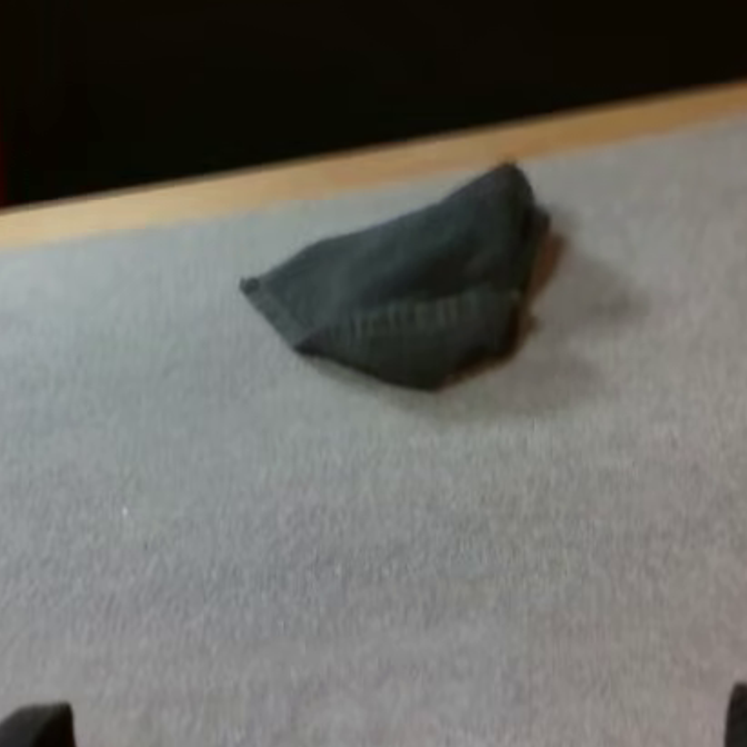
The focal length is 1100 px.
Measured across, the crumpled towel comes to 0.147 m.
